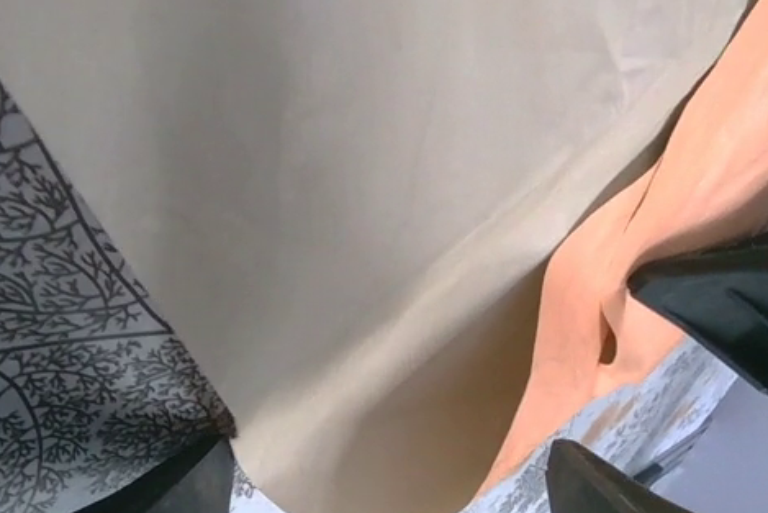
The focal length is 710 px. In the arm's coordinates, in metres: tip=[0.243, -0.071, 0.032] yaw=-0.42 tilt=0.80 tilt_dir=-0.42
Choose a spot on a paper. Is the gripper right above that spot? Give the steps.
Paper: at (343, 128)
Where the gripper would land: (318, 385)
Error right in the image ≈ 0.011 m
Error up in the image ≈ 0.061 m
Image right, in the arm's axes = (cos(yaw), sin(yaw)) = (cos(-0.42), sin(-0.42)) = (0.913, -0.408)
Image up, in the arm's axes = (-sin(yaw), cos(yaw)) = (0.408, 0.913)
Move = error right × image right + error up × image up = 0.011 × (0.913, -0.408) + 0.061 × (0.408, 0.913) = (0.035, 0.051) m
Goal = tip + move = (0.243, -0.071) + (0.035, 0.051) = (0.278, -0.020) m
Length of the move = √(0.035² + 0.051²) = 0.062 m
Lined up (within 0.02 m)? 0.062 ≥ 0.02, so no
